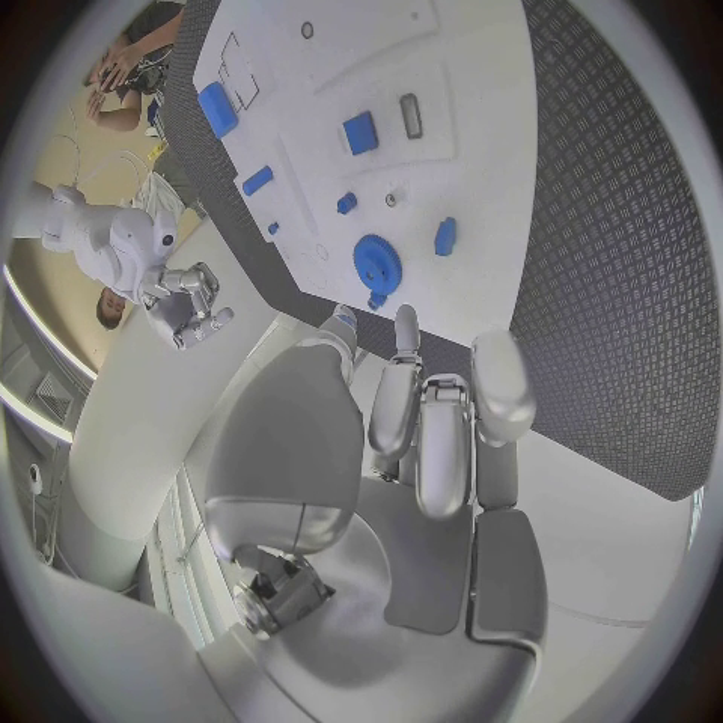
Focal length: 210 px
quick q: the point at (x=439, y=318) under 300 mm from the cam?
yes
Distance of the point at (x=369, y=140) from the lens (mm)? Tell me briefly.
Looks like 111 mm.
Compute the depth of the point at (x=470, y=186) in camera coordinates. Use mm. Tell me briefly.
108 mm from the camera.
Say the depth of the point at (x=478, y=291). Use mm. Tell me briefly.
163 mm, roughly.
